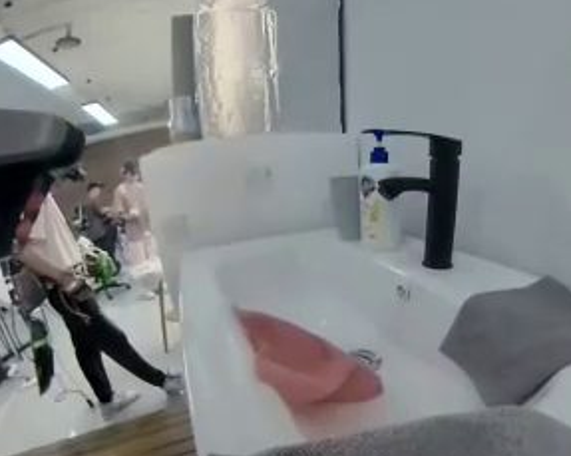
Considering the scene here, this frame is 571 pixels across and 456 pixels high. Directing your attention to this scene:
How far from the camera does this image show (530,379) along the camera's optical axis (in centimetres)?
16.9

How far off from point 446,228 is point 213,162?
1.741 feet

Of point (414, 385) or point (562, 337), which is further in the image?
point (414, 385)

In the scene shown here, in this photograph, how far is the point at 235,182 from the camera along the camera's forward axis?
73.9 centimetres

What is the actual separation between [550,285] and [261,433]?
35.7 cm

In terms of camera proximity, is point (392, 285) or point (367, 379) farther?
point (392, 285)

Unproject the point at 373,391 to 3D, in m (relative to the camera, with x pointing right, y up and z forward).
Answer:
(0.095, -0.184, 0.298)

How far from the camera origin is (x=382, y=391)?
1.020 feet

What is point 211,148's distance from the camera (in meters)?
0.731

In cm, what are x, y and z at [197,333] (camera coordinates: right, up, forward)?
(-8.7, -9.4, 28.0)

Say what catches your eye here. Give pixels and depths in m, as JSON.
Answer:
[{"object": "pink towel", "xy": [303, 357], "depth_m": 0.281}]

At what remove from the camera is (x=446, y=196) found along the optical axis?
0.379 metres

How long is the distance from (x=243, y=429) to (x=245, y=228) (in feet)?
1.986

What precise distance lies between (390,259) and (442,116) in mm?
282

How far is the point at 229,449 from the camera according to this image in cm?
13.6

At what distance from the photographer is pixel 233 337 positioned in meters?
0.270

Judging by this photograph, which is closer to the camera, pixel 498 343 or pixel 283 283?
pixel 498 343

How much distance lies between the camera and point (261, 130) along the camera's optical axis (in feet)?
2.739
